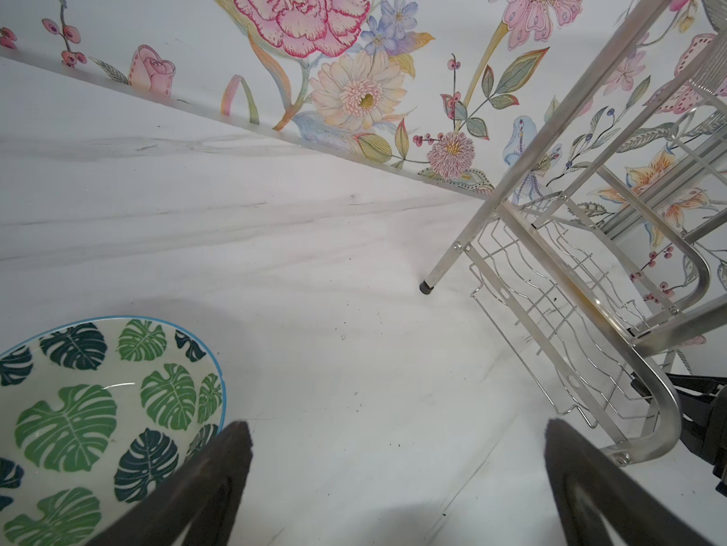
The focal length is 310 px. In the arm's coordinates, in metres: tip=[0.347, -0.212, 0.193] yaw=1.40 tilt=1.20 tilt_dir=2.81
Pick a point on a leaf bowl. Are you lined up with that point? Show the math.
Leaf bowl: at (75, 426)
Spot straight below the gripper: (297, 502)
Gap right in the image ≈ -0.146 m
Gap up in the image ≈ 0.033 m
Image right, in the arm's axes = (cos(yaw), sin(yaw)) = (cos(1.40), sin(1.40)) = (0.170, 0.985)
Image up, in the arm's axes = (-sin(yaw), cos(yaw)) = (-0.985, 0.170)
Move = gap right × image right + gap up × image up = -0.146 × (0.170, 0.985) + 0.033 × (-0.985, 0.170) = (-0.057, -0.138) m
Goal = tip + move = (0.347, -0.212) + (-0.057, -0.138) = (0.290, -0.350) m
Length of the move = √((-0.057)² + (-0.138)²) = 0.149 m
Lined up (within 0.02 m)? 0.149 ≥ 0.02, so no
